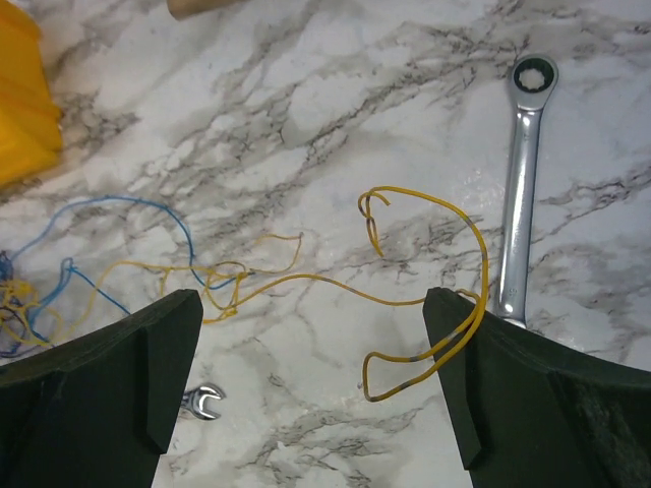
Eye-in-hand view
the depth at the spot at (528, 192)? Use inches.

11 inches

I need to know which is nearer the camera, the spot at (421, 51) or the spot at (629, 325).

the spot at (629, 325)

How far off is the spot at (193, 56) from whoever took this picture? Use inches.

14 inches

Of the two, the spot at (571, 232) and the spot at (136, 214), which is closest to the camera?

the spot at (571, 232)

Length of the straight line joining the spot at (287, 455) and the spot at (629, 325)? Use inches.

10 inches

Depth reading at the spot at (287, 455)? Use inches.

12 inches

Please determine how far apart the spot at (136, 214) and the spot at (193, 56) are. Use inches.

6 inches

